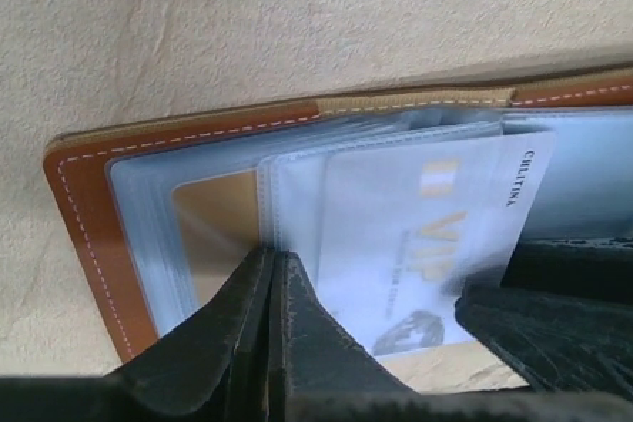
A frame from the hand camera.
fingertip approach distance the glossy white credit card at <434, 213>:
1.0 centimeters
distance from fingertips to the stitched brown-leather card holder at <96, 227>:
4.2 centimeters
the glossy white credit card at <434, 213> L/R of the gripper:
right
